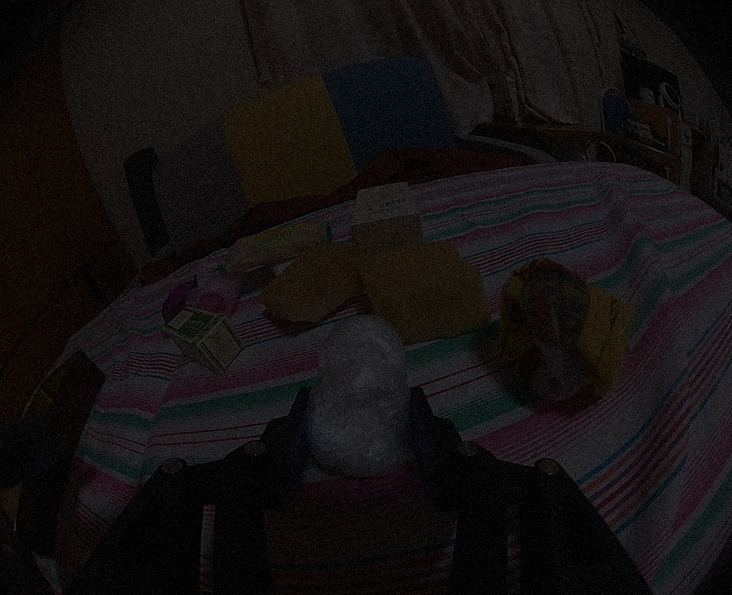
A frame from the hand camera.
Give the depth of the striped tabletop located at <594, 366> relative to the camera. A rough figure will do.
8 cm
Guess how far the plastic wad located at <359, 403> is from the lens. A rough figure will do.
11 cm
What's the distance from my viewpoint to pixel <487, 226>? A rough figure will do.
24 cm
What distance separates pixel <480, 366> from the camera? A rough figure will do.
13 cm
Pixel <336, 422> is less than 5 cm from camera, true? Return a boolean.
false
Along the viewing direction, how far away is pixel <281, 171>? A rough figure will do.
80 cm
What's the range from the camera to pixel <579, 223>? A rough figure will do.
21 cm
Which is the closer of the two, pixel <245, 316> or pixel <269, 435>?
pixel <269, 435>
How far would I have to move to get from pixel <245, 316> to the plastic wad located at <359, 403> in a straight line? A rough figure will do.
16 cm
